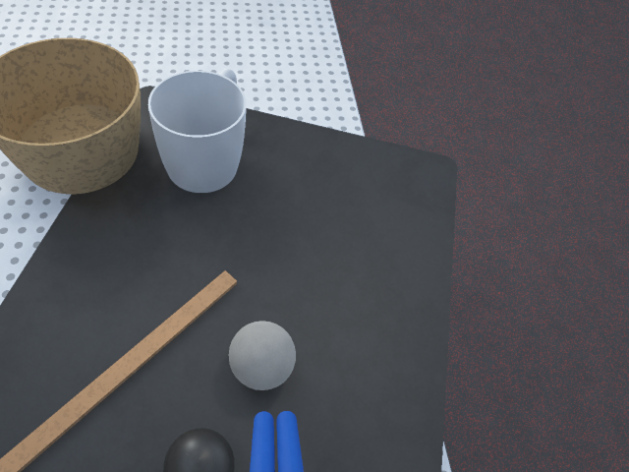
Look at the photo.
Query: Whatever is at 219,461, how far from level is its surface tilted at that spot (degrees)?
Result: approximately 37 degrees
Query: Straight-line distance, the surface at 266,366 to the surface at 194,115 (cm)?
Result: approximately 23 cm
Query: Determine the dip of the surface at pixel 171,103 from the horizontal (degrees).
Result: approximately 88 degrees
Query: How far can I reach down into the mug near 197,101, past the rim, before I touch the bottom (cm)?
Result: approximately 7 cm
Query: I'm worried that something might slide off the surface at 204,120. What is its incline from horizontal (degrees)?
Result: approximately 83 degrees
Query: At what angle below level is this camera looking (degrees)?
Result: approximately 56 degrees
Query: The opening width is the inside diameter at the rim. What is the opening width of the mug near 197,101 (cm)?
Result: approximately 7 cm
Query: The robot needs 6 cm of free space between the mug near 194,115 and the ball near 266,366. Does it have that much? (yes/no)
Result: yes
